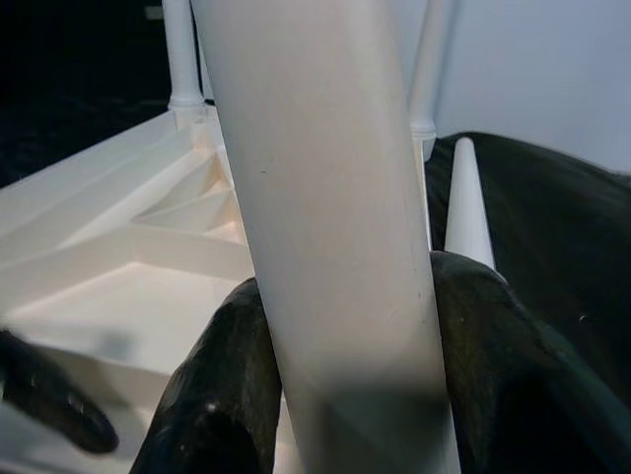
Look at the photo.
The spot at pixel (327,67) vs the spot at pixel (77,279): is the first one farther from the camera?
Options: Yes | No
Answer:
No
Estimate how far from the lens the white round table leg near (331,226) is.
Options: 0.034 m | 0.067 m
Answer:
0.067 m
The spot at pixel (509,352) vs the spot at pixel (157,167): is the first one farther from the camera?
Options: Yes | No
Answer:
No
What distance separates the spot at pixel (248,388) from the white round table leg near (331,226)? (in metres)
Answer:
0.029 m
